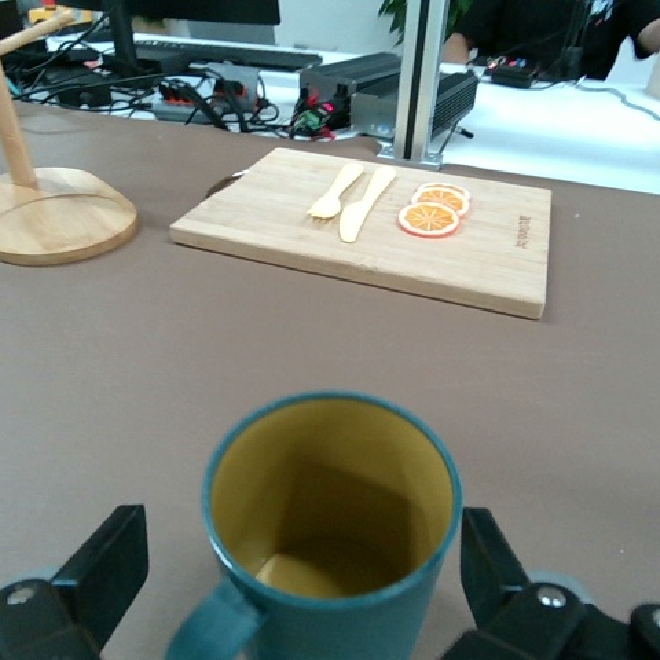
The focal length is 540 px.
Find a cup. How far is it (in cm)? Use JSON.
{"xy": [330, 494], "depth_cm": 23.2}
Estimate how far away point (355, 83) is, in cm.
81.2
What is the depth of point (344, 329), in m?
0.392
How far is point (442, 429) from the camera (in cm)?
31.7
